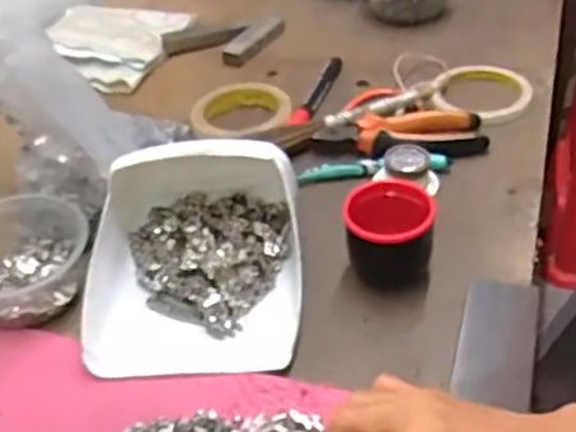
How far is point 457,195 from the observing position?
2.033 feet

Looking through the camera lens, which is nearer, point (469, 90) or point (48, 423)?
point (48, 423)

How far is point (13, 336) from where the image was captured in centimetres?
53.9

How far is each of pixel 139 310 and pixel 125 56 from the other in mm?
382

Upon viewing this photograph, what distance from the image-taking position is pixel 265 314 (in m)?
0.525

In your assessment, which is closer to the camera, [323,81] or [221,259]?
[221,259]

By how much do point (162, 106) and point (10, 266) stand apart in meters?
0.254

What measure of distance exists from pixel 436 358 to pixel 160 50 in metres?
0.515

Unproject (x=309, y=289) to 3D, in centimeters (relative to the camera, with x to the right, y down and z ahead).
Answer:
(1.6, 5.4, 54.7)

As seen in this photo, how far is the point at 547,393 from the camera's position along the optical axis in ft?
3.394

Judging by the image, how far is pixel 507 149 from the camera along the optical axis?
2.153 ft

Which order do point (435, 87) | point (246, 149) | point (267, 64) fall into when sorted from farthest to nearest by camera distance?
point (267, 64) → point (435, 87) → point (246, 149)

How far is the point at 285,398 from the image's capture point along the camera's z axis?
47.3 centimetres

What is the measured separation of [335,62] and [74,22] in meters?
0.322

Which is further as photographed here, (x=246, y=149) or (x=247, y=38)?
(x=247, y=38)

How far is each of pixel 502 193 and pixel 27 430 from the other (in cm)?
40.8

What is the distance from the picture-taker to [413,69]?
76.0 cm

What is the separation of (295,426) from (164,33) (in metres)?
0.562

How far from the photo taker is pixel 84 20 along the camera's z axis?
34.81 inches

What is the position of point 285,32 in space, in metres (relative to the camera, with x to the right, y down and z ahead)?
(-0.003, -0.216, 0.871)

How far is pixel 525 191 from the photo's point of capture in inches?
24.27

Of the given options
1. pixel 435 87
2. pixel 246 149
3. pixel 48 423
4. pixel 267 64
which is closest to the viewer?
pixel 48 423

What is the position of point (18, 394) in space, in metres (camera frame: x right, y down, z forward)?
(-0.182, 0.120, 0.497)
